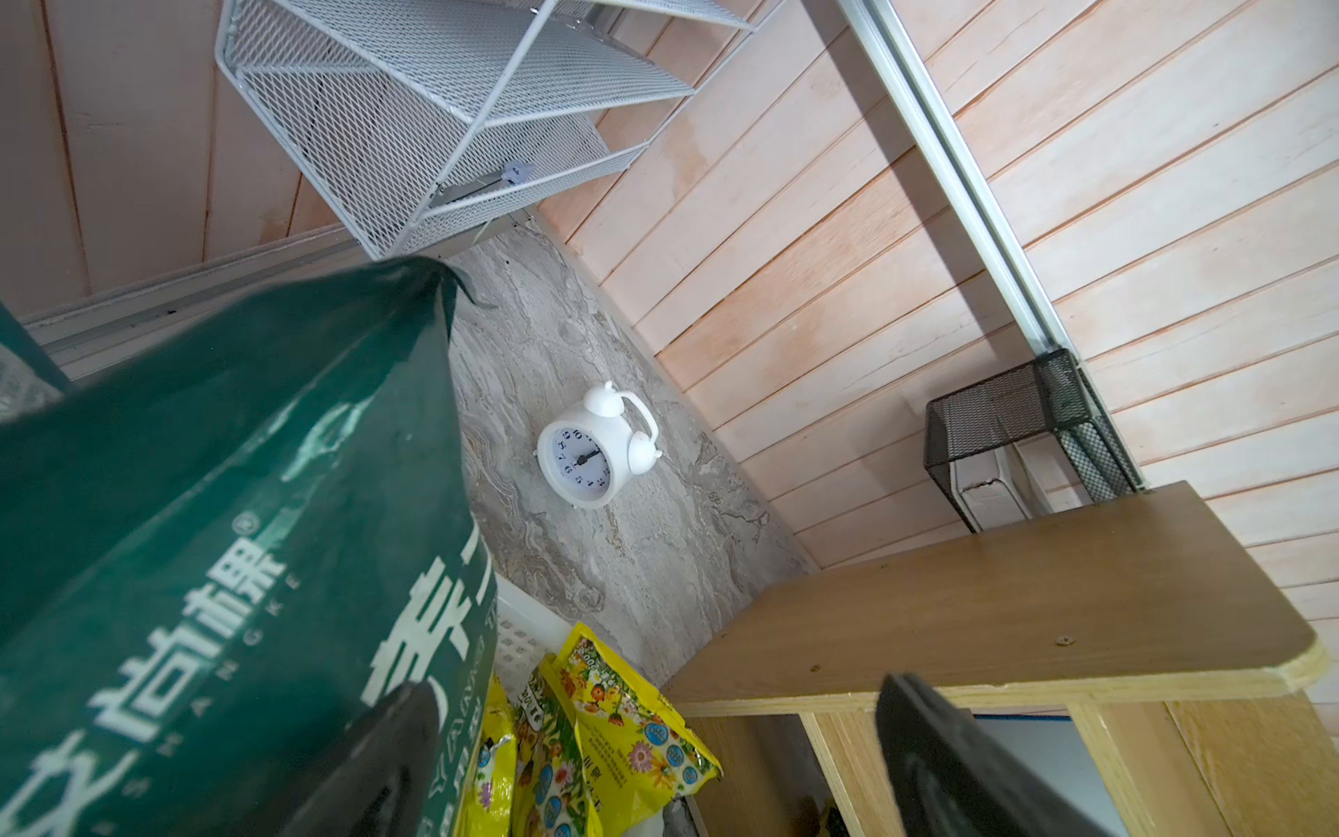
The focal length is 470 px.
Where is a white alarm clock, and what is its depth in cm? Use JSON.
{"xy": [593, 451], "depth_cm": 41.3}
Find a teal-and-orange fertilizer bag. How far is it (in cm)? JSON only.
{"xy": [248, 565], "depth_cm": 7.1}
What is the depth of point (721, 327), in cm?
60.0
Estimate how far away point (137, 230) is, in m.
0.30
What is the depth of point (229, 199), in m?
0.34
